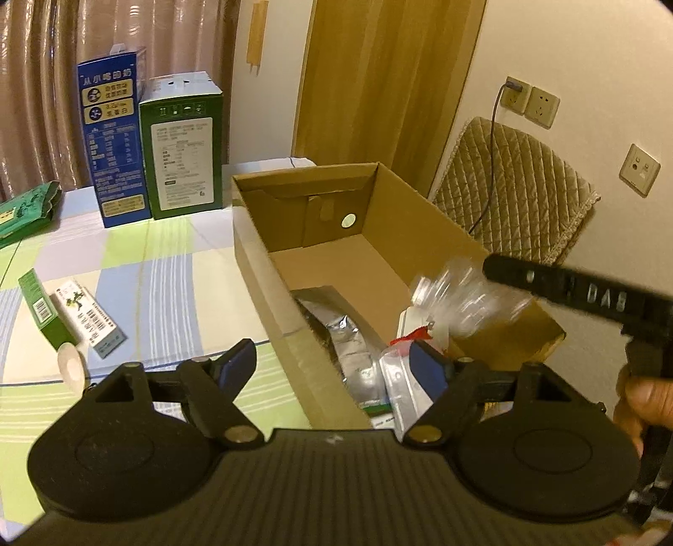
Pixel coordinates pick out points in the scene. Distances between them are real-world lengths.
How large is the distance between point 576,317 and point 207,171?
888mm

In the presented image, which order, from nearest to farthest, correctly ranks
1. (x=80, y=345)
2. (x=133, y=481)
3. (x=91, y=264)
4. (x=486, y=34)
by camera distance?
(x=133, y=481) < (x=80, y=345) < (x=91, y=264) < (x=486, y=34)

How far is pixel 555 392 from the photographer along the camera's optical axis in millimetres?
71

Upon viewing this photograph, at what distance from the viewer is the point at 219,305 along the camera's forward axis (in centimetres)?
36.7

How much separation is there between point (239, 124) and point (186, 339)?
1.042 meters

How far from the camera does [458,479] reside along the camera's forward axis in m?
0.046

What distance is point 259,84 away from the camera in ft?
2.729

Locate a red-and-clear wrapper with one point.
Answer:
[404, 340]

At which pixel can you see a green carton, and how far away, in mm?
[183, 143], 402 mm

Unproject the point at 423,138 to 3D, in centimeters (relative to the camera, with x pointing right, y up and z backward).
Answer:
(26.5, 38.6, -84.8)

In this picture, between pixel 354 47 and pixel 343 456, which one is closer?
pixel 343 456

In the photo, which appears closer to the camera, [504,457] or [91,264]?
[504,457]

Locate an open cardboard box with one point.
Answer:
(253, 252)

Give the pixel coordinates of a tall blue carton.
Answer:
(112,143)

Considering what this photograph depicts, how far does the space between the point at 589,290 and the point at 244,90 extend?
3.905 ft

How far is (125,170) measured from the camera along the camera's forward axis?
0.387 metres

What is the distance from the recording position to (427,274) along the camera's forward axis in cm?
40.0

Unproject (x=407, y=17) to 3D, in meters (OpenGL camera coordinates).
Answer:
(0.173, 0.597, -0.554)

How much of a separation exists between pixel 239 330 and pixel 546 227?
0.668 m

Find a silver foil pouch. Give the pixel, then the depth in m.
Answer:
[341,332], 0.278 m

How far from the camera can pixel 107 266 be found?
1.213 ft

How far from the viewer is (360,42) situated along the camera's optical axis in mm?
564
